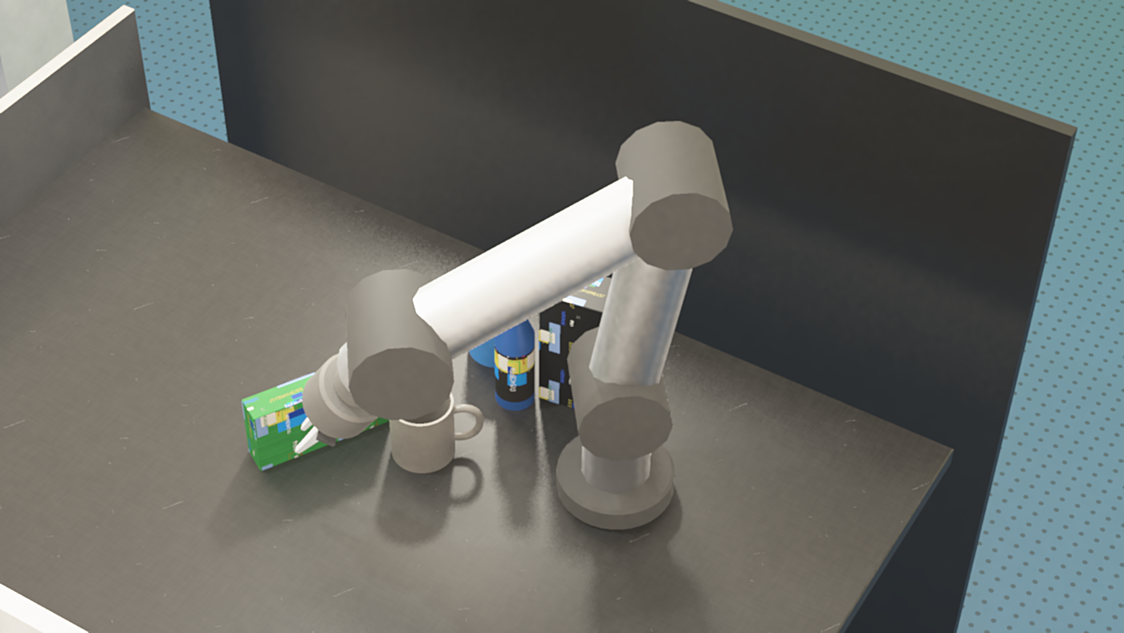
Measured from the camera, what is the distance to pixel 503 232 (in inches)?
120.97

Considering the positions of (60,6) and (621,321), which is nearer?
(621,321)

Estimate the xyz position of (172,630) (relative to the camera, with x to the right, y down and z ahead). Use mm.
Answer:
(-449, 362, 2343)

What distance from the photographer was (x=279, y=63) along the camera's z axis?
3.111m

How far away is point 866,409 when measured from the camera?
288.4cm

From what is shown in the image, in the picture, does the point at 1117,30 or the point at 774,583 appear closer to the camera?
the point at 774,583

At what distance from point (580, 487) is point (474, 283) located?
1.377 feet

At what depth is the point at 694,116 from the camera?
8.910ft

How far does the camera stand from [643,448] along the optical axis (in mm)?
2375

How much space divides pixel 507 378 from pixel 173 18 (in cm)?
218.0

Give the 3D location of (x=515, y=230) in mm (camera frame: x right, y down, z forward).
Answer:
(-71, -128, 3056)

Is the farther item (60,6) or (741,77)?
(60,6)

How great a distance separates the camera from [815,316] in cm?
282.5

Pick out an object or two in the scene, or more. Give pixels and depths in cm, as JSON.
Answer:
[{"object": "mug", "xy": [430, 438], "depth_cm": 247.9}]

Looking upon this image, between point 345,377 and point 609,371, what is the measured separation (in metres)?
0.315

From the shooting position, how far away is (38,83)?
110.20 inches

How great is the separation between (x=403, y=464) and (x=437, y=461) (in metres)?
0.044

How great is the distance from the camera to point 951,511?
2.918 meters
